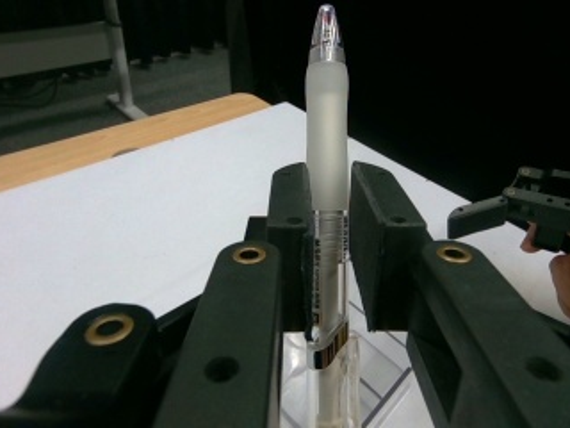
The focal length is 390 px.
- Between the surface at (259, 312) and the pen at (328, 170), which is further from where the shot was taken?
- The pen at (328, 170)
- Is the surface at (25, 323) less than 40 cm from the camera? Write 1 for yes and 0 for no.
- 1
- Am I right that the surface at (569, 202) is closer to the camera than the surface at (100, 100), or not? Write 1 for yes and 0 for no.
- 1
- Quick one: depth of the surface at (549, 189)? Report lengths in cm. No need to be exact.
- 25 cm
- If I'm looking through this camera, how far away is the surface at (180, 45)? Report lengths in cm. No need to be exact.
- 239 cm
